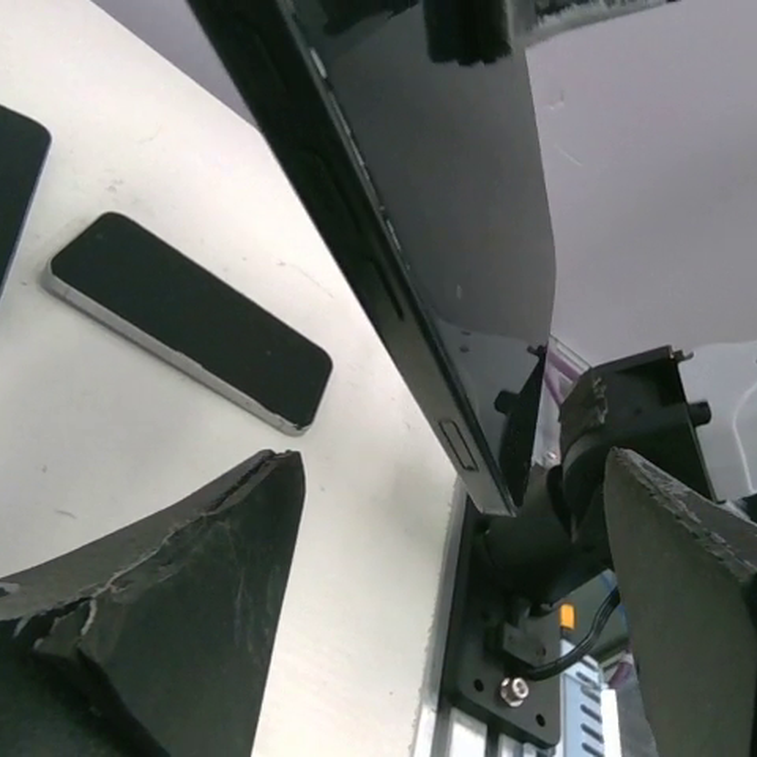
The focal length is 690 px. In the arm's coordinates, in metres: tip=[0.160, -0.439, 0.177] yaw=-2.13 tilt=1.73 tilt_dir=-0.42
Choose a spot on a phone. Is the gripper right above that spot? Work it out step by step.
Phone: at (120, 275)
Going straight down, the gripper lands at: (144, 735)
Offset right in the picture ≈ -0.092 m
Offset up in the picture ≈ 0.194 m
Picture right, in the arm's axes = (cos(yaw), sin(yaw)) = (cos(-2.13), sin(-2.13)) = (-0.531, -0.848)
Picture up, in the arm's axes = (-sin(yaw), cos(yaw)) = (0.848, -0.531)
Move = offset right × picture right + offset up × picture up = -0.092 × (-0.531, -0.848) + 0.194 × (0.848, -0.531) = (0.213, -0.025) m
Target = tip + move = (0.160, -0.439) + (0.213, -0.025) = (0.373, -0.464) m
Distance to move = √(0.213² + (-0.025)²) = 0.214 m
Lined up (within 0.02 m)? 0.214 ≥ 0.02, so no
